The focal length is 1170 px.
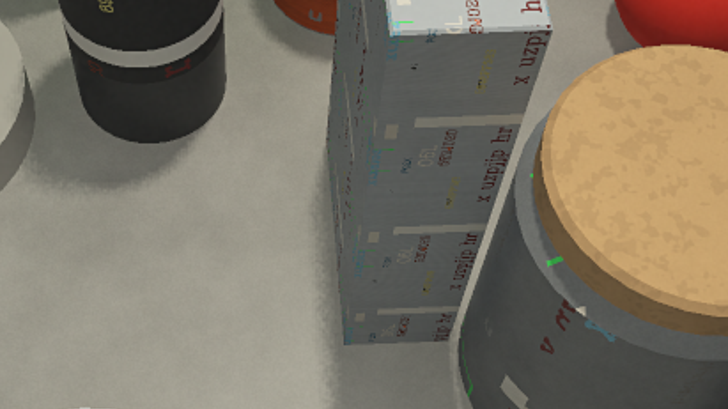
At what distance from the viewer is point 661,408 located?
331 mm

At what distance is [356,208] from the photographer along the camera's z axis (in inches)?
13.96

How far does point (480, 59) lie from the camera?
278 millimetres

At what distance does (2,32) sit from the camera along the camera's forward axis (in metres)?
0.448

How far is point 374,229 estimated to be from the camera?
0.345 m

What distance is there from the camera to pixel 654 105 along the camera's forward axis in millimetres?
316

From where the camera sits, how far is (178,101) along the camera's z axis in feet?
1.432
